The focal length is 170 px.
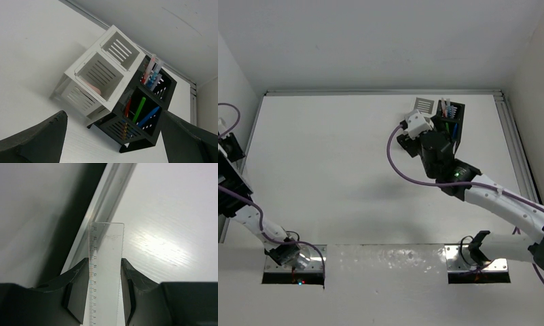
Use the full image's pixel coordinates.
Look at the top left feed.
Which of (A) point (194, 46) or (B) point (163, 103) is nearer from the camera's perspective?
(B) point (163, 103)

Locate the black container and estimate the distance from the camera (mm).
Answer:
[146, 108], 395 mm

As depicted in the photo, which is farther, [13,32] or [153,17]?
[153,17]

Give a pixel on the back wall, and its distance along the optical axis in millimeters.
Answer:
(171,20), 579 millimeters

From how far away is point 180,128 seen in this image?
0.099 meters

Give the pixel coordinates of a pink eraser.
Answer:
(91, 85)

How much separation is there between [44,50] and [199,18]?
482mm

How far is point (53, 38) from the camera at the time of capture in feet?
1.553

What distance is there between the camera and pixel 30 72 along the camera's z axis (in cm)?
40.2

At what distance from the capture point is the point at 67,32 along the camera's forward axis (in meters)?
0.504

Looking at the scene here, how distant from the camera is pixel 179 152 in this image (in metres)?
0.100

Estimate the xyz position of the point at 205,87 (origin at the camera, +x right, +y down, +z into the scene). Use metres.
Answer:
(0.422, 0.025, 0.739)

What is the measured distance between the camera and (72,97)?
0.363 m

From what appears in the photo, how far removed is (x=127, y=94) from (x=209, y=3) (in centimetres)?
40.6

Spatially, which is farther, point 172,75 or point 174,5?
point 172,75

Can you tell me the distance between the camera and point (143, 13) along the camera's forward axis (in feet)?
1.915

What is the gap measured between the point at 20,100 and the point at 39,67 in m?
0.092

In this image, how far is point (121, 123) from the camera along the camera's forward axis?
0.346 m

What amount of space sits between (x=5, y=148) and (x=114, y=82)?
0.321 metres

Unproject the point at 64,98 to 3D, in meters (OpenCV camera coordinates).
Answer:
(-0.105, 0.040, 0.412)

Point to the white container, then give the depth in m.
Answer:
[100, 75], 0.393 m
